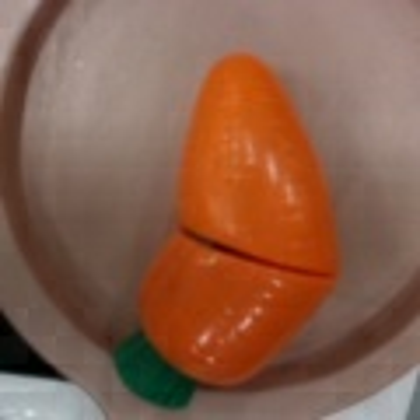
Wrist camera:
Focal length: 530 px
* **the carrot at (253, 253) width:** 35 mm
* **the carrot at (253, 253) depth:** 114 mm
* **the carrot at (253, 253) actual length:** 65 mm
